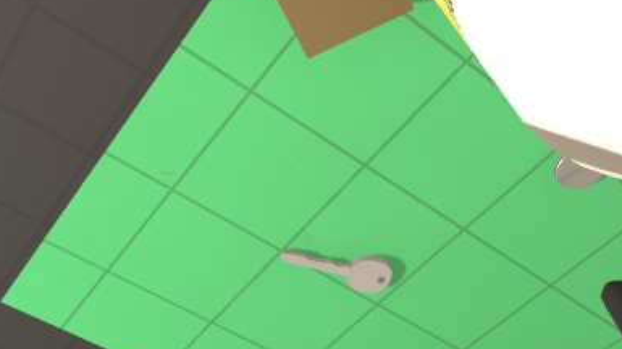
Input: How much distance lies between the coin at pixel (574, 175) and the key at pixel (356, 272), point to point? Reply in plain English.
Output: I get 10 centimeters.
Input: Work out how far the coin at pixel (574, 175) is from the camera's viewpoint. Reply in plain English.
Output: Somewhere near 25 centimeters.
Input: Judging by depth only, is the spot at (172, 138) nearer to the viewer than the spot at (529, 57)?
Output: no
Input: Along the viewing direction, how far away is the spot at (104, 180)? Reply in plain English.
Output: I'd estimate 24 centimeters.
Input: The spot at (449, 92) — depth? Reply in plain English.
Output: 22 centimeters or so.
